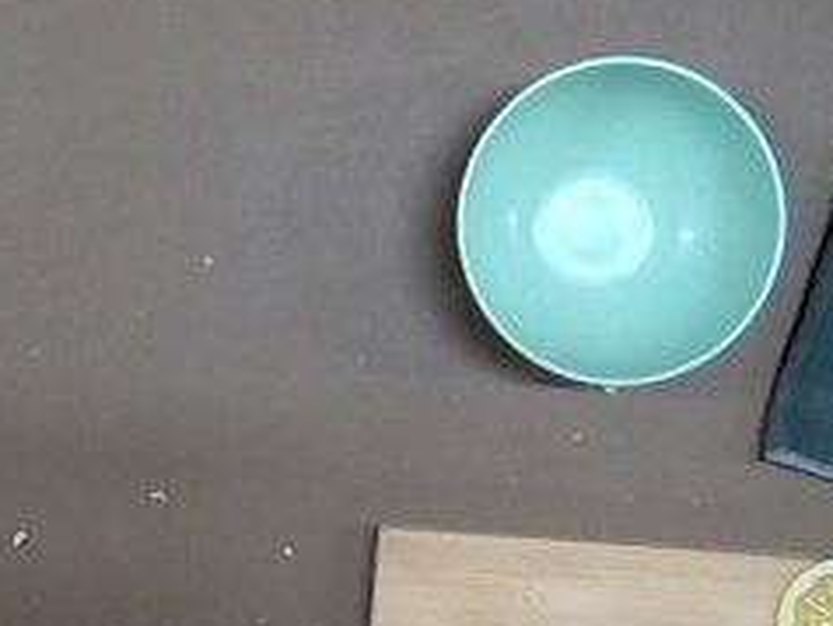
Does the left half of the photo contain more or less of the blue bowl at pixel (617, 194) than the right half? Less
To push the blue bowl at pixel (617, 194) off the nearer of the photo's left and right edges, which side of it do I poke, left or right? Left
